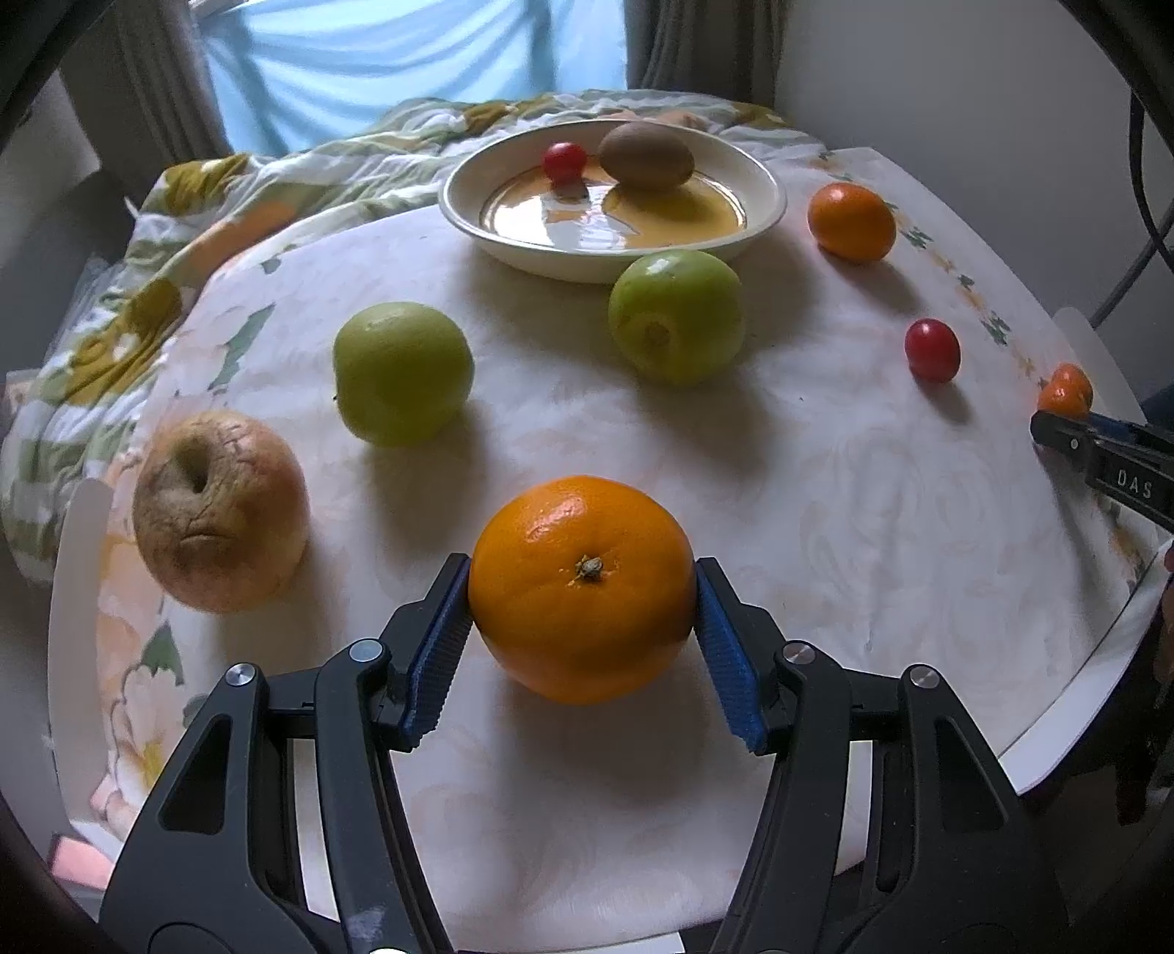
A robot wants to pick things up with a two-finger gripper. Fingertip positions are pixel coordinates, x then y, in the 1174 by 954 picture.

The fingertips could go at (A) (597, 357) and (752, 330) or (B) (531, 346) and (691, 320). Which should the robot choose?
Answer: A

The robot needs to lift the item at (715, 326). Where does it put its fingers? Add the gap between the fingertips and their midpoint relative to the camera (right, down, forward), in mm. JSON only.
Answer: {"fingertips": [[591, 315], [763, 354]], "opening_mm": 71, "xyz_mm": [36, -46, 172]}

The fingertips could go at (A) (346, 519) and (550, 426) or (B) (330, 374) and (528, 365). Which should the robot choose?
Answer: B

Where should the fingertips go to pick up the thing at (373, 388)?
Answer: [[327, 442], [498, 344]]

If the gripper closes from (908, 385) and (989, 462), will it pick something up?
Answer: No

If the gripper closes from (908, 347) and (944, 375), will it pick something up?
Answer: No

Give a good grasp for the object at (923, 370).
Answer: [[886, 327], [965, 397]]

